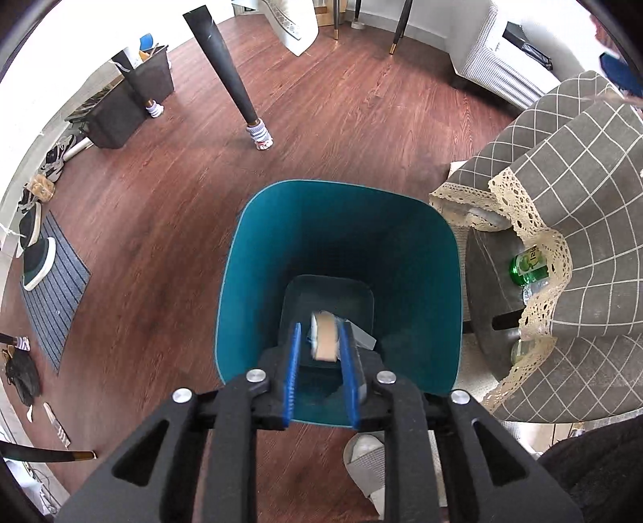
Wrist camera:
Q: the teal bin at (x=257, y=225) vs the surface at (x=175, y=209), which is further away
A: the surface at (x=175, y=209)
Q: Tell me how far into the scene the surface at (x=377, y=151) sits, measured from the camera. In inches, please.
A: approximately 24.1 in
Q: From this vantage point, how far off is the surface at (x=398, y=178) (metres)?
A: approximately 0.588 m
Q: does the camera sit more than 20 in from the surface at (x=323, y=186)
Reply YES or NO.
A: NO
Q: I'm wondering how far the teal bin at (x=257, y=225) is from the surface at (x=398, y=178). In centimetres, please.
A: approximately 46.6 cm
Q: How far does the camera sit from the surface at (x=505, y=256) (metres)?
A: approximately 0.393 m
